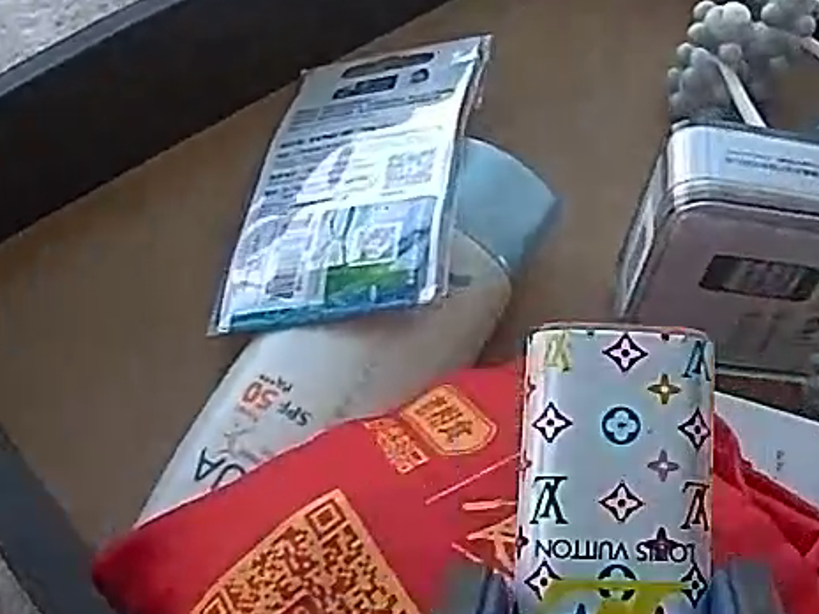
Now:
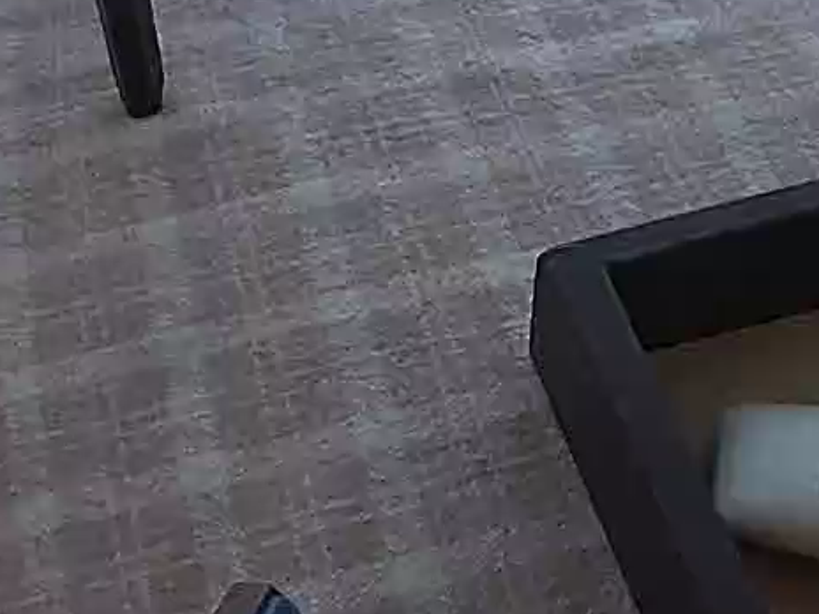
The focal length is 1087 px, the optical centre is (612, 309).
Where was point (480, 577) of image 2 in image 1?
out of view
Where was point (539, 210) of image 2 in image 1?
out of view
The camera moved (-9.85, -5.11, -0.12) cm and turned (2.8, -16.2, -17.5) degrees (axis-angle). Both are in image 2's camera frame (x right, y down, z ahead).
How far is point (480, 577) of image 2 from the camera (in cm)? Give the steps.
In image 1: out of view, so can't triangulate
Depth ≈ 25.9 cm
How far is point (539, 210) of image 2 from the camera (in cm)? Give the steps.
In image 1: out of view, so can't triangulate
Depth ≈ 32.1 cm
